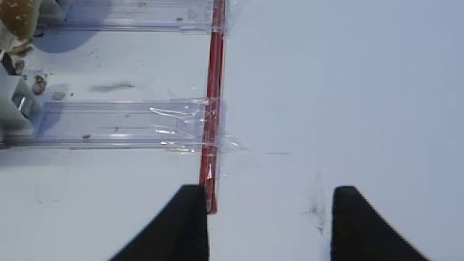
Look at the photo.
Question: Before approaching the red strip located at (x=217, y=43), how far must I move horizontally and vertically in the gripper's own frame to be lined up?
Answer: Move 4.1cm left and 3.0cm down.

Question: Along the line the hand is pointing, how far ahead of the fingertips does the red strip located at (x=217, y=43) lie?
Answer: Around 27.0cm forward.

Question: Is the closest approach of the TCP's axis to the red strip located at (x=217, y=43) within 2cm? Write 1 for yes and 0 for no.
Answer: 0

